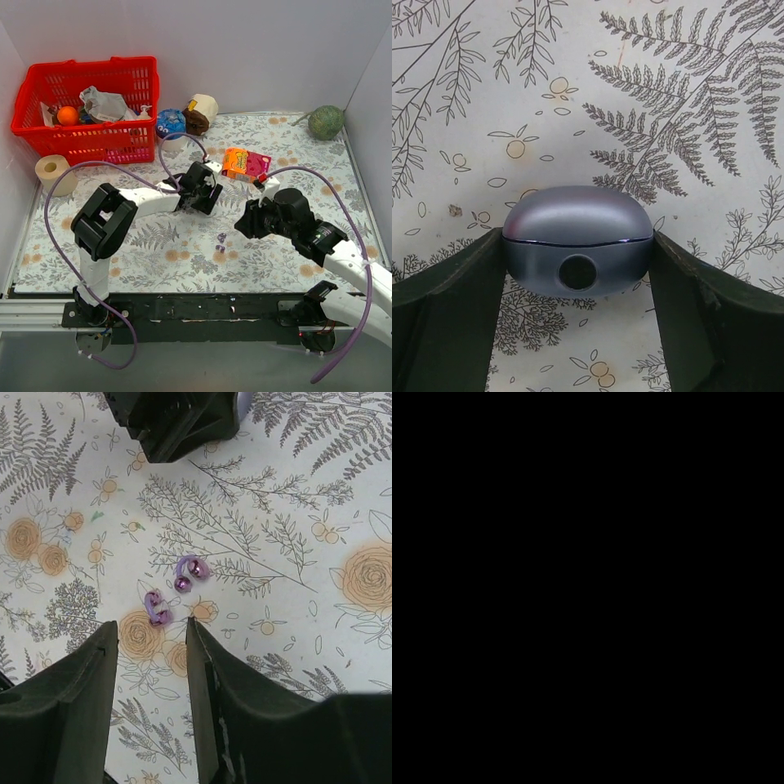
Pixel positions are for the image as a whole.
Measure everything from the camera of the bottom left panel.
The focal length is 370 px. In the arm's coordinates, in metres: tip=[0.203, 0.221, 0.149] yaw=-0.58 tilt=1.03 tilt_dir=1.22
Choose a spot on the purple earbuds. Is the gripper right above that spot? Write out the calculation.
Purple earbuds: pixel (188, 571)
Spot straight below the gripper: (221, 627)
Gap right in the picture ≈ -0.024 m
Gap up in the picture ≈ 0.042 m
Picture right, in the arm's axes = (cos(yaw), sin(yaw)) = (cos(-0.58), sin(-0.58)) = (0.836, -0.548)
Picture up, in the arm's axes = (-sin(yaw), cos(yaw)) = (0.548, 0.836)
Move = gap right × picture right + gap up × picture up = -0.024 × (0.836, -0.548) + 0.042 × (0.548, 0.836) = (0.003, 0.048) m
Target = tip + move = (0.203, 0.221) + (0.003, 0.048) = (0.206, 0.269) m
Length of the move = √(0.003² + 0.048²) = 0.048 m
Lined up (within 0.02 m)? 0.048 ≥ 0.02, so no
